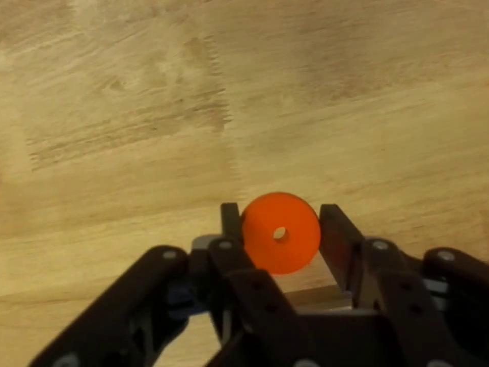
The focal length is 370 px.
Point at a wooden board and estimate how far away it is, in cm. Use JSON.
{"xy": [150, 110], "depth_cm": 23.3}
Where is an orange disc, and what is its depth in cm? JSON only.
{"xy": [281, 228], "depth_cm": 16.6}
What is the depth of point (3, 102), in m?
0.246
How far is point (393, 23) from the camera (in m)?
0.210
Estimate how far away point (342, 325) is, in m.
0.091
